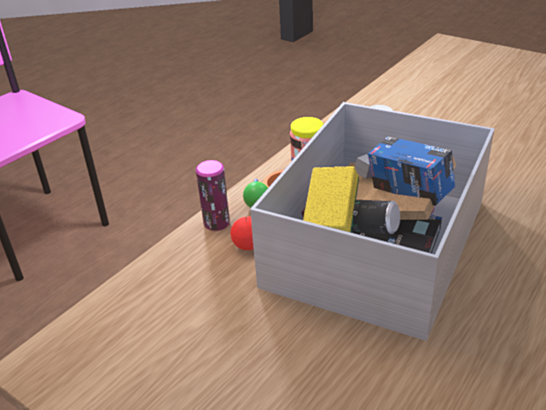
Q1. Say which is more distant from the camera: the ball seen at (253, 192) or the box seen at (412, 169).
A1. Of the pair the ball seen at (253, 192) and the box seen at (412, 169), the one farther out is the ball.

Q2. Say which is more distant from the camera: the spot at (328, 122) or the spot at (258, 230).
A2. Of the pair the spot at (328, 122) and the spot at (258, 230), the one farther out is the spot at (328, 122).

Q3. Say which is more distant from the camera: the cube seen at (363, 166) or the spot at (352, 172).
A3. Of the pair the cube seen at (363, 166) and the spot at (352, 172), the one farther out is the cube seen at (363, 166).

